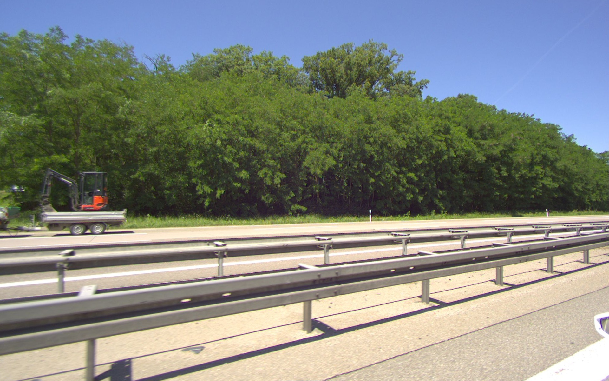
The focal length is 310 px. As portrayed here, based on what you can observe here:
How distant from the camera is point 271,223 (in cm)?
2298

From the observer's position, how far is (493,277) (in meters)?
5.79

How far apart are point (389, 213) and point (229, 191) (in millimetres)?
18768

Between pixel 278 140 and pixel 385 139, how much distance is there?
12.2m

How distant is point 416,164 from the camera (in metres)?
44.3

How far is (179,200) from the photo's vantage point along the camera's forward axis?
1161 inches

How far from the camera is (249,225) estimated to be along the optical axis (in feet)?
66.6

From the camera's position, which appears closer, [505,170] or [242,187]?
[242,187]

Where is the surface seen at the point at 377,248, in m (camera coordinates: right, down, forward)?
(2.10, 1.59, 9.28)

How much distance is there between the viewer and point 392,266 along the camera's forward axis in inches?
144

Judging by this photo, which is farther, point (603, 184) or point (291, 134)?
point (603, 184)

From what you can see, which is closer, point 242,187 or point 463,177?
point 242,187

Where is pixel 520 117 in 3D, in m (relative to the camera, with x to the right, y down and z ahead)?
(33.75, -11.34, 49.18)

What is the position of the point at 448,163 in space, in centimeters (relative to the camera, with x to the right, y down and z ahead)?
(1813, -355, 4001)

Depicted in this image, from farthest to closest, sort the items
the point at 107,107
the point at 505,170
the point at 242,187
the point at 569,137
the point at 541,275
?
the point at 569,137
the point at 505,170
the point at 242,187
the point at 107,107
the point at 541,275

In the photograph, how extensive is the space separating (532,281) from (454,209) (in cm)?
4079

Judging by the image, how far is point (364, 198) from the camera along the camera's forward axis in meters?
38.8

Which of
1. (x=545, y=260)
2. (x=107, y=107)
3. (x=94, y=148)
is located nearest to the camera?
(x=545, y=260)

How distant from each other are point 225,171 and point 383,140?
72.7ft

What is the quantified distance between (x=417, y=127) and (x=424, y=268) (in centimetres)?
3519

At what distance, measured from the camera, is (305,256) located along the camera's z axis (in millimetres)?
7936

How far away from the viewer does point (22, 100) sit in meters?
24.0

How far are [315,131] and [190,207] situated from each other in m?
14.3
